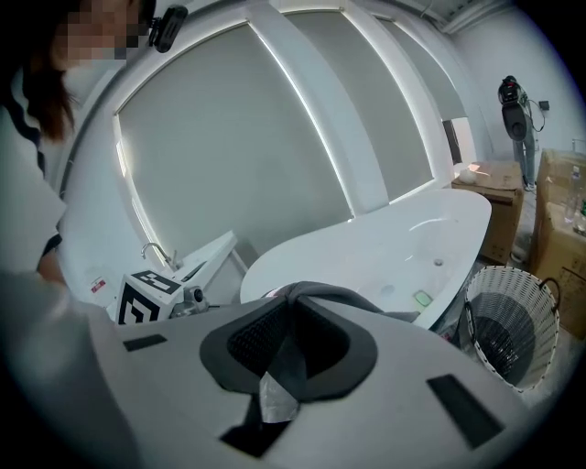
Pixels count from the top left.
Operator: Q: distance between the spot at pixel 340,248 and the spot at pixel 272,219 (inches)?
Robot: Approx. 19.3 in.
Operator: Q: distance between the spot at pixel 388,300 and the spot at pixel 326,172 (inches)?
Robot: Approx. 35.6 in.
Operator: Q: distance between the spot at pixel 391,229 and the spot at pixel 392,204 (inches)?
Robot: Approx. 6.5 in.
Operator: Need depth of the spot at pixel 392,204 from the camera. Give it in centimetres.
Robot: Approx. 79.8 cm.
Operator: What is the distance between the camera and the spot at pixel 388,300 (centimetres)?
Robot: Approx. 64.3 cm.
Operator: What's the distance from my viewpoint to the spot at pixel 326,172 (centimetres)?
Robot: Approx. 92.5 cm.
